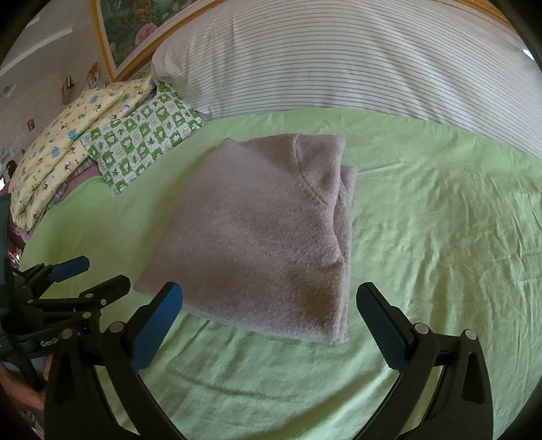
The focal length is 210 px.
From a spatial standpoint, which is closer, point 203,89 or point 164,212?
point 164,212

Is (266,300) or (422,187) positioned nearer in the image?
(266,300)

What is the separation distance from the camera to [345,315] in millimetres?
151

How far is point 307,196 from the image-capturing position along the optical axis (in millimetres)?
213

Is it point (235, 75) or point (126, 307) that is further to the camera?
point (235, 75)

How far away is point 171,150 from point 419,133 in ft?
1.907

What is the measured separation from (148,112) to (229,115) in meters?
0.235

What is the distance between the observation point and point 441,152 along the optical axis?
278mm

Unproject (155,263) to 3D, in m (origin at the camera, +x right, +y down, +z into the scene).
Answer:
(-0.129, 0.047, 0.208)

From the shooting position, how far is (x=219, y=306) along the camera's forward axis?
16.5cm

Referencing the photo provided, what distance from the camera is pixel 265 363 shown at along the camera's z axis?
15.7 cm

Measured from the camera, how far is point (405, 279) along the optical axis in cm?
17.7

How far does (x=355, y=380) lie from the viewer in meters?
0.128

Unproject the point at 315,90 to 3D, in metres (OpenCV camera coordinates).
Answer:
(0.101, -0.292, 0.391)

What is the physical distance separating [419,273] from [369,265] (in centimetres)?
6.1

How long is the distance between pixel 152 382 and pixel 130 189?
425 millimetres

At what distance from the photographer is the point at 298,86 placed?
39.4cm

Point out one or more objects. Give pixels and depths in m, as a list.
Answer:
- grey fleece garment (264, 230): 0.198 m
- large striped pillow (356, 64): 0.305 m
- green checked pillow (142, 138): 0.448 m
